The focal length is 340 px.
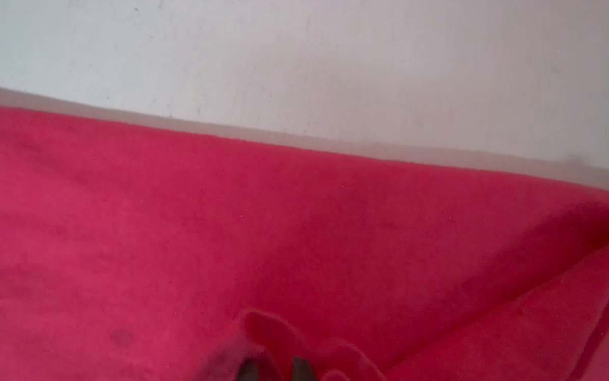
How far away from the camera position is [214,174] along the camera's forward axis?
0.404 ft

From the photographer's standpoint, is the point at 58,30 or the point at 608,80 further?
the point at 608,80

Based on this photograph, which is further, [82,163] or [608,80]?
[608,80]

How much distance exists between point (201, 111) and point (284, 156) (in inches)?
1.43

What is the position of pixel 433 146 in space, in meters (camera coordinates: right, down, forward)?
(0.050, -0.016, 0.141)

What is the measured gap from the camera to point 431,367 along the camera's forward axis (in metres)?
0.13

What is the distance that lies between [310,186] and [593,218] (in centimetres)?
10.5

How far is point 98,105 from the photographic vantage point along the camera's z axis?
0.12 m

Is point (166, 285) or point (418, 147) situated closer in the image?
point (166, 285)

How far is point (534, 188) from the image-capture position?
0.445ft

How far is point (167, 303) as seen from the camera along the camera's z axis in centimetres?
11.8

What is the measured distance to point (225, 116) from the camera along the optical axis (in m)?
0.13

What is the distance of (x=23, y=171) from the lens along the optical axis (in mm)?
111

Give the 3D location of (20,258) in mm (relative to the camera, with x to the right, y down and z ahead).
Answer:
(-100, 22, 112)

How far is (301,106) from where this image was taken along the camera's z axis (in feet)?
0.44

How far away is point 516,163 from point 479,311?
2.21 inches

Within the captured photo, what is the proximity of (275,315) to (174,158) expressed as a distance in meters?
0.06

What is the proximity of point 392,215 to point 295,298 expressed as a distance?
1.80 inches

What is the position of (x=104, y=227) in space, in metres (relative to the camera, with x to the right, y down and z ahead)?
(-0.072, 0.012, 0.116)

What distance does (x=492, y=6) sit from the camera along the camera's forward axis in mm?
148

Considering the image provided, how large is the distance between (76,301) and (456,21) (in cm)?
17.6
